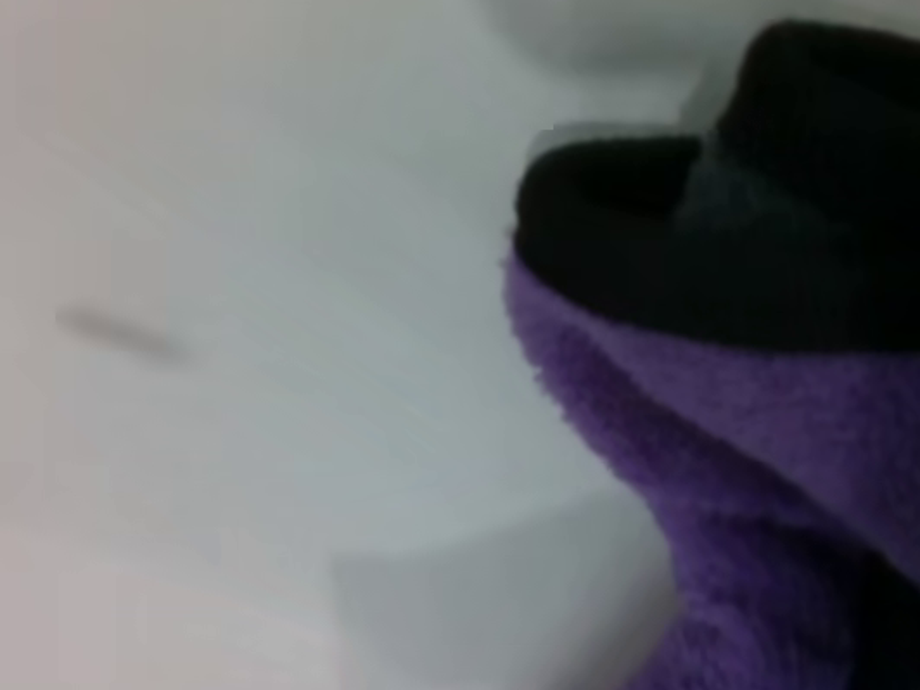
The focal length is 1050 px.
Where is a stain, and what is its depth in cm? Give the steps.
Pixel: (106, 331)
Endpoints: (57, 314), (188, 357)
Size in pixels = √((188 − 57)² + (357 − 314)²) = 138 px
True size ≈ 1.6 cm
Distance = focal length × true size ÷ size in pixels = 1050 × 1.6 ÷ 138 = 12.2 cm
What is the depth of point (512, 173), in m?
0.12
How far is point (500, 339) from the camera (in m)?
0.13
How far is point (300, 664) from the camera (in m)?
0.14
